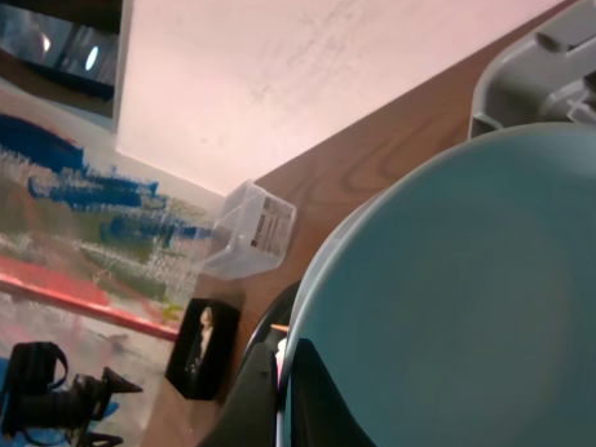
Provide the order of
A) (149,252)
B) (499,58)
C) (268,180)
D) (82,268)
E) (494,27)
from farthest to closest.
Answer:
(149,252)
(82,268)
(268,180)
(494,27)
(499,58)

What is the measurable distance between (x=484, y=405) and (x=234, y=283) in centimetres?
77.6

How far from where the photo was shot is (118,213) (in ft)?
3.633

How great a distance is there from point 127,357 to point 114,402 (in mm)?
114

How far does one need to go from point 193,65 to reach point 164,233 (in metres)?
0.625

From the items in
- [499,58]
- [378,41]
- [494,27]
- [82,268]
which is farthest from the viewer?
[82,268]

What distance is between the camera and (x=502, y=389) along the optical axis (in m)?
0.133

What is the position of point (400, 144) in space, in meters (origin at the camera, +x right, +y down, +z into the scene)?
(0.122, -0.096, 0.509)

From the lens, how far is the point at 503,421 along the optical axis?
0.433ft

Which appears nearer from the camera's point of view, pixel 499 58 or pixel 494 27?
pixel 499 58

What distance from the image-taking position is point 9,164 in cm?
99.3

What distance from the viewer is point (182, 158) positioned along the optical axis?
1037 millimetres

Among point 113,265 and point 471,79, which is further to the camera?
point 113,265

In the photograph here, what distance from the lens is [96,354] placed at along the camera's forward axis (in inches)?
41.94

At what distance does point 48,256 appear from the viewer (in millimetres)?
1029

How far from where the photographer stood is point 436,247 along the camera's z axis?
121mm

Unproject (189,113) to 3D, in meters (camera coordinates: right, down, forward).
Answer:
(-0.207, -0.211, 0.792)

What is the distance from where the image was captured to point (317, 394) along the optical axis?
0.072m

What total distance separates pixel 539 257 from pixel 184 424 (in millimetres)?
864

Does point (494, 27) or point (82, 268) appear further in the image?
point (82, 268)

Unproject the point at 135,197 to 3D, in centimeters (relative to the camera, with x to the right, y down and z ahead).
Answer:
(-44.5, -7.3, 112.9)

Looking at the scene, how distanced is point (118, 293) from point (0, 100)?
1.834 ft

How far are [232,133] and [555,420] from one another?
0.760 metres
